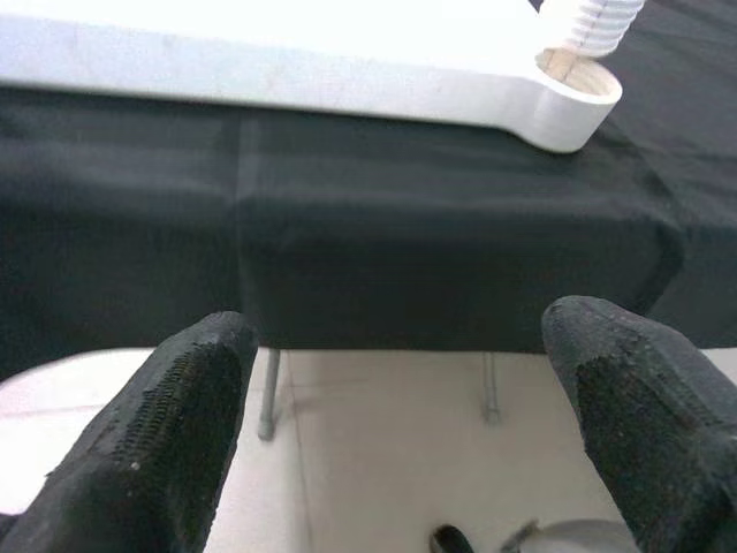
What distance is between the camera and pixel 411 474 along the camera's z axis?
82.4 cm

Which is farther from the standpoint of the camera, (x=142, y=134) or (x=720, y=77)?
(x=720, y=77)

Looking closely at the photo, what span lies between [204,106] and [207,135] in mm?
24

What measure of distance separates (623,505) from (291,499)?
81.4 cm

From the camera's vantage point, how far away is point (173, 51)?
0.24 metres

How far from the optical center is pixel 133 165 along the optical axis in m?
0.23

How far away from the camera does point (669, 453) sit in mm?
64

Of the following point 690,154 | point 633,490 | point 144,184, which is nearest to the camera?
point 633,490

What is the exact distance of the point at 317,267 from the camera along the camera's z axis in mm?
266

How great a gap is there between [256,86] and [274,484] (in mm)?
714

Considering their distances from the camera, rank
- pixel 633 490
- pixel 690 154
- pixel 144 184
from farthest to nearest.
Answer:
pixel 690 154, pixel 144 184, pixel 633 490

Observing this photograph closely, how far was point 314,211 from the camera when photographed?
0.24 meters

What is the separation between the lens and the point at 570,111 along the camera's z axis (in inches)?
11.12

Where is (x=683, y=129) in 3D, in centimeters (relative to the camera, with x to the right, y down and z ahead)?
(22.5, -10.4, 34.3)

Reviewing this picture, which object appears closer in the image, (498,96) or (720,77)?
(498,96)

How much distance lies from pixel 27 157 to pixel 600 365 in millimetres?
257

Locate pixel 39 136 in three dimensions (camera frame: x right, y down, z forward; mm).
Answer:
(-165, -66, 229)

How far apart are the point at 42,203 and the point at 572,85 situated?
0.29 metres

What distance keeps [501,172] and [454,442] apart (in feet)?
2.26

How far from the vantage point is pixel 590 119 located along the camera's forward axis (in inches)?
11.23

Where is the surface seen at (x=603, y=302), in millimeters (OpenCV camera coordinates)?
(45, 6, 94)

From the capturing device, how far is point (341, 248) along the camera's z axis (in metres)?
0.26

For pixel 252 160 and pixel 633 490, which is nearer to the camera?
pixel 633 490
